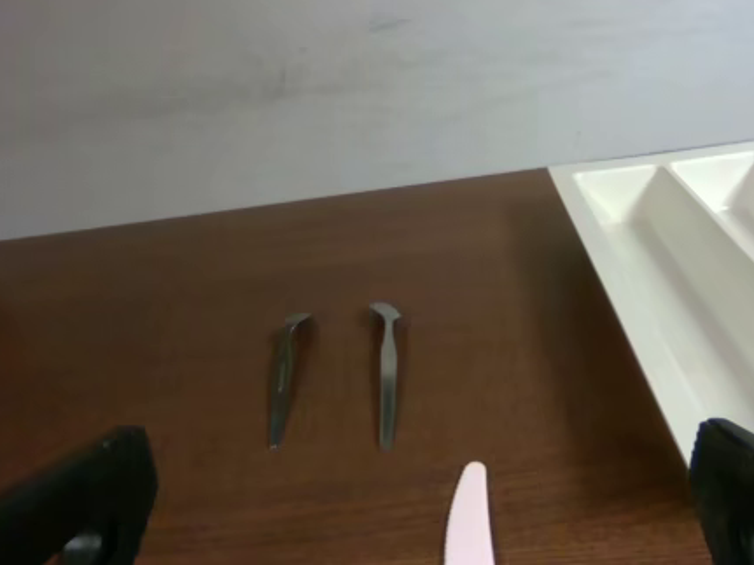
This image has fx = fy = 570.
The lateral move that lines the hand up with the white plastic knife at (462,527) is 1.7 centimeters to the right.
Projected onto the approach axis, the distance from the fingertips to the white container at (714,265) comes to 26.5 centimeters.
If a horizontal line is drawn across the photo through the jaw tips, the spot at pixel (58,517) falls below it.
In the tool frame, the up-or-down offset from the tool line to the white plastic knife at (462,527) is 16.1 centimeters down.
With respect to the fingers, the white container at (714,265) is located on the right.
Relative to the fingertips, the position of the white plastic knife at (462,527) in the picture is lower.
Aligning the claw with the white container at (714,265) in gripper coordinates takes 19.2 centimeters to the right and 10.1 centimeters down.
